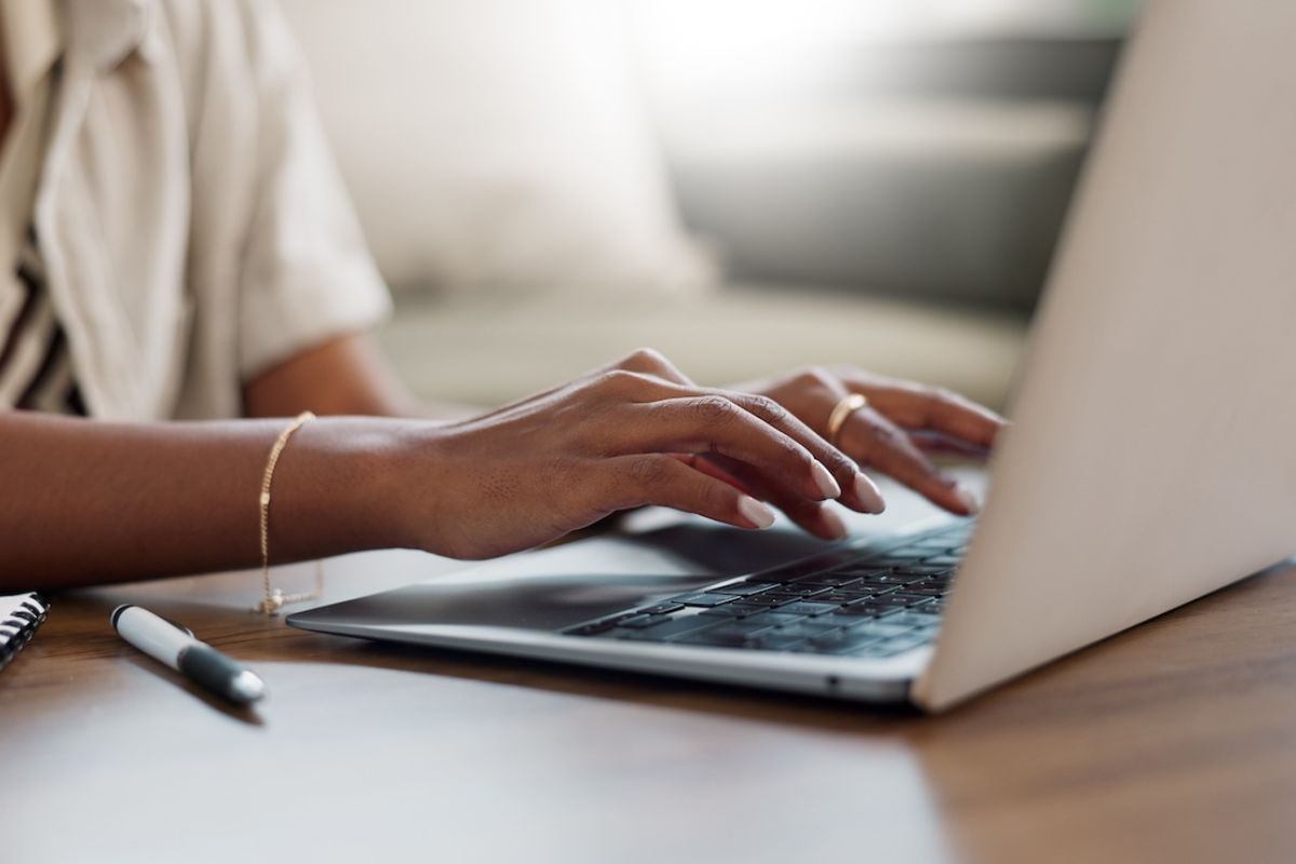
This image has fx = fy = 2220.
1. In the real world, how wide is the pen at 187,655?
13 mm
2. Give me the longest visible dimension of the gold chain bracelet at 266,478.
82 mm
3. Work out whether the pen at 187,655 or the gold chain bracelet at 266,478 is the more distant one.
the gold chain bracelet
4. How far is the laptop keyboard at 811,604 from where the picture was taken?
793 mm
